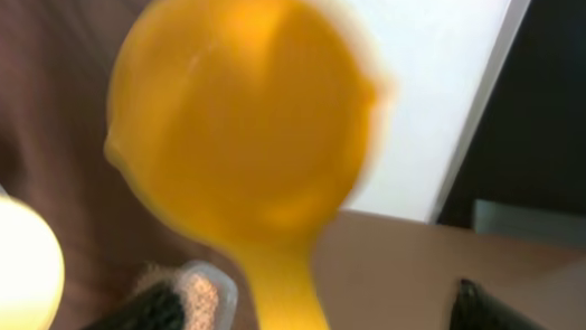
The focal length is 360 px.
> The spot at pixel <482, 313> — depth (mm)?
roughly 75 mm
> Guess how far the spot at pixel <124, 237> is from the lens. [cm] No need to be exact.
roughly 41 cm
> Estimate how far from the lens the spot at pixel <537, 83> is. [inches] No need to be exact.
roughly 30 in
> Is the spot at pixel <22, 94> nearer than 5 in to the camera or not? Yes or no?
no
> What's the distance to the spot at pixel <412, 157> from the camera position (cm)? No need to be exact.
roughly 65 cm
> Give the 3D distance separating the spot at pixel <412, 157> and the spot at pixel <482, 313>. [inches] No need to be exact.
roughly 24 in
